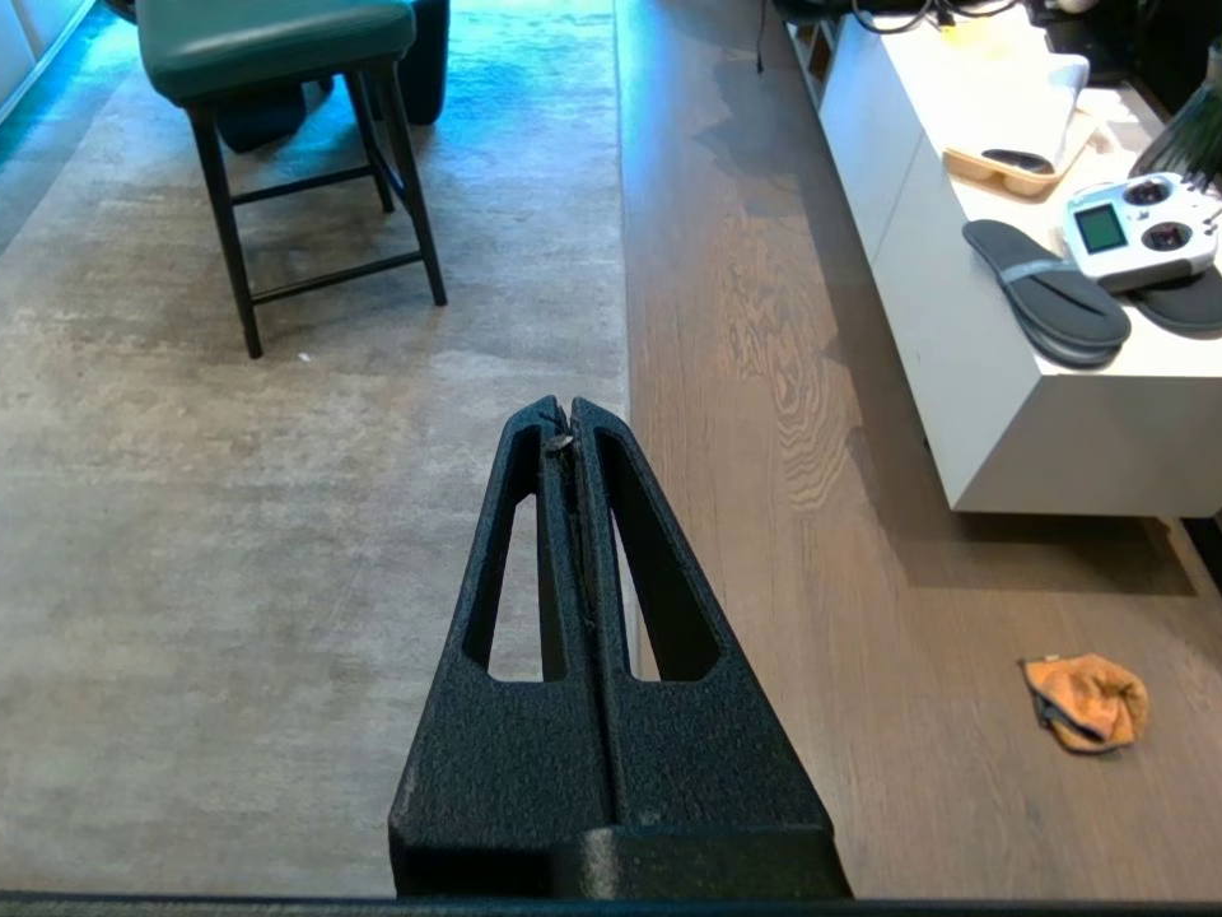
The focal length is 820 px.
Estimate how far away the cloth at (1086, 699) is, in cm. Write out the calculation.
Real span: about 13.7 cm
Endpoints: (1083, 655), (1090, 754)
Apparent span = sqrt((1090 - 1083)^2 + (754 - 655)^2) = 99 px
Distance from the camera = focal length * real span / apparent span = 820 * 13.7 / 99 = 113.5 cm
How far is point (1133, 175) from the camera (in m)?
1.24
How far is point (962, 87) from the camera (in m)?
1.44
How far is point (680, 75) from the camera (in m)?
2.33
